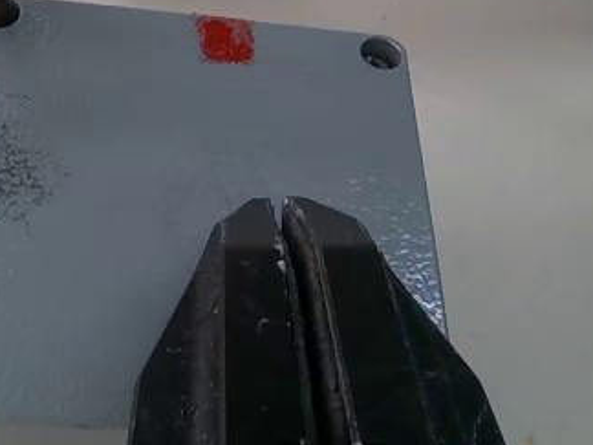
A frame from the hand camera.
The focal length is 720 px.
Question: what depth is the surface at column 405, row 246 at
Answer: 10.5 cm.

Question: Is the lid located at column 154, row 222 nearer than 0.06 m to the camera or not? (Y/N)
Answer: N.

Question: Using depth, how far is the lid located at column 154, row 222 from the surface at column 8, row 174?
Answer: 2.2 cm.

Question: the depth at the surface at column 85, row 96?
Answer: 11.0 cm.

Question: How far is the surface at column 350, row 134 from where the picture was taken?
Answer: 11.6 cm.

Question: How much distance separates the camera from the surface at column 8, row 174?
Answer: 10.0 cm.

